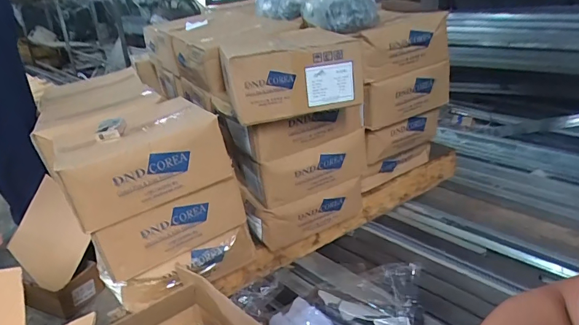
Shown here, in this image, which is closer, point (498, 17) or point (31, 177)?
point (31, 177)

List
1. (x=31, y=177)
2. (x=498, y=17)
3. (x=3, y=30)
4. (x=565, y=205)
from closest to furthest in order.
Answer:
(x=3, y=30) < (x=31, y=177) < (x=565, y=205) < (x=498, y=17)

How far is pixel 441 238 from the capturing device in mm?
1209

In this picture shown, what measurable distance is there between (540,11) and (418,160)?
5.258 feet

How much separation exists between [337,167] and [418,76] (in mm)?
343

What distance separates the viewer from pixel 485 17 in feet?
8.084

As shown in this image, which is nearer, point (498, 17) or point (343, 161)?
point (343, 161)

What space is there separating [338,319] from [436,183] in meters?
0.760

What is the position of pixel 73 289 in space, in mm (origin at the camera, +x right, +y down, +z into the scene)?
(-594, 349, 1151)

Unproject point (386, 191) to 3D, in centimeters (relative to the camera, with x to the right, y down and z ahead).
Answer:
(30.4, 8.9, 130.4)

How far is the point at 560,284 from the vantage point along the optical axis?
390 millimetres

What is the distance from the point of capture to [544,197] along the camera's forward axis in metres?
1.500

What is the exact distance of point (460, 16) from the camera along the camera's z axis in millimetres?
2449

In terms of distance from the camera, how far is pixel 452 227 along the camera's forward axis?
49.28 inches

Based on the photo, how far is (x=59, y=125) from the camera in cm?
106.0

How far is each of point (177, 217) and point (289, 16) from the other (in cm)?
71.9

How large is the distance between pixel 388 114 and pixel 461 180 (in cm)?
67.9

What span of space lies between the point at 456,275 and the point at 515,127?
1138mm

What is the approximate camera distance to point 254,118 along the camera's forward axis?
0.860 metres

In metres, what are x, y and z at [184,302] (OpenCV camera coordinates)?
(-0.220, 0.292, 0.873)

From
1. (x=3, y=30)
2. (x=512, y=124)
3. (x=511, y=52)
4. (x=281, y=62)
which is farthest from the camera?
(x=511, y=52)

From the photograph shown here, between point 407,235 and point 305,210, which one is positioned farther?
point 407,235

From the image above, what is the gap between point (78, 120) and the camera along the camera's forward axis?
1.053 m
